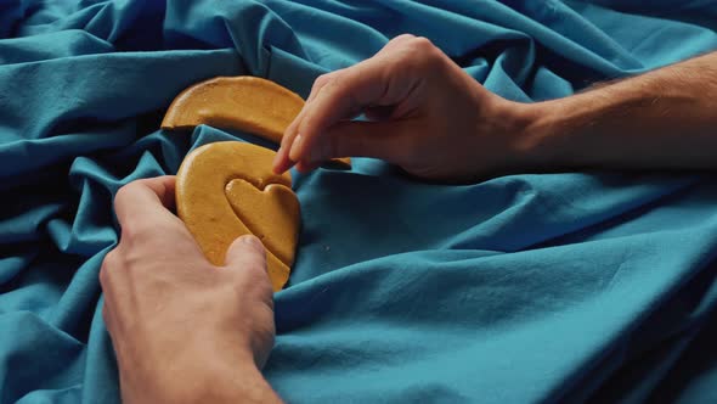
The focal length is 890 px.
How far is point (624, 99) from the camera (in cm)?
55.1
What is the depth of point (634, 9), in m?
0.703
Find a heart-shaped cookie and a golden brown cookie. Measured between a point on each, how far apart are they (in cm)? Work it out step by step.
Heart-shaped cookie: pixel (238, 203), depth ~ 52.1 cm
Golden brown cookie: pixel (240, 107), depth ~ 57.0 cm
Gap across the image ~ 6.2 cm
Depth gap = 57.0 - 52.1 = 4.9 cm
Straight-line distance = sqrt(gap across the image**2 + depth gap**2) = sqrt(6.2**2 + 4.9**2) = 7.9 cm
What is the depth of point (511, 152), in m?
0.557
